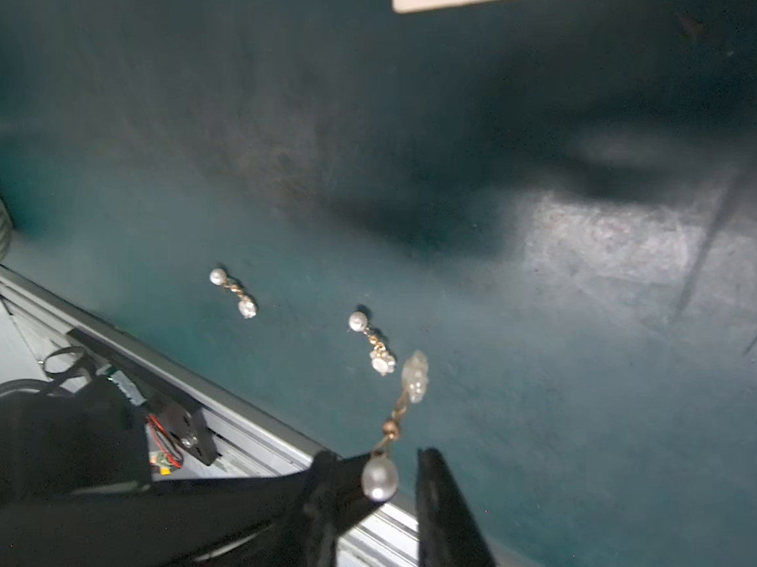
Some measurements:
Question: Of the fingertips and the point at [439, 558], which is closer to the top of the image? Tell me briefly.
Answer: The fingertips are nearer the top of the image than the point at [439, 558].

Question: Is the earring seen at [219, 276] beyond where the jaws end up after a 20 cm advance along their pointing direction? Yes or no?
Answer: No

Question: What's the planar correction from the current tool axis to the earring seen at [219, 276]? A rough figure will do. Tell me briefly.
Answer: Go 8 cm to the left and 4 cm down.

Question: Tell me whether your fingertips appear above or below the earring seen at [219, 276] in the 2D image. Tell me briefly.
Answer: The fingertips appear below the earring seen at [219, 276] in the 2D image.

